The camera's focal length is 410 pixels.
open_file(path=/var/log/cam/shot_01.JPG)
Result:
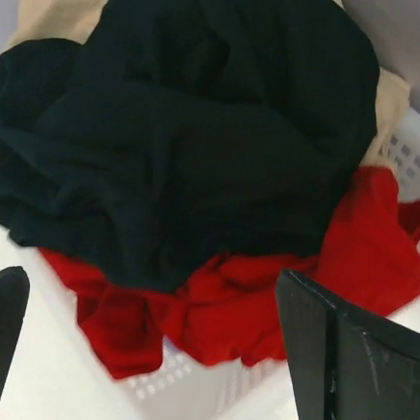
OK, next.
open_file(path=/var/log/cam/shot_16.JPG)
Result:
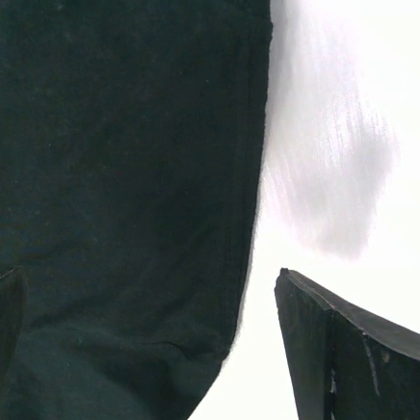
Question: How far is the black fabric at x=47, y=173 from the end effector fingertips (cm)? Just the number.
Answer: 7.2

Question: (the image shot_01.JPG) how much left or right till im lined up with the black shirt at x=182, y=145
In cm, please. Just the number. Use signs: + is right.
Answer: +1.6

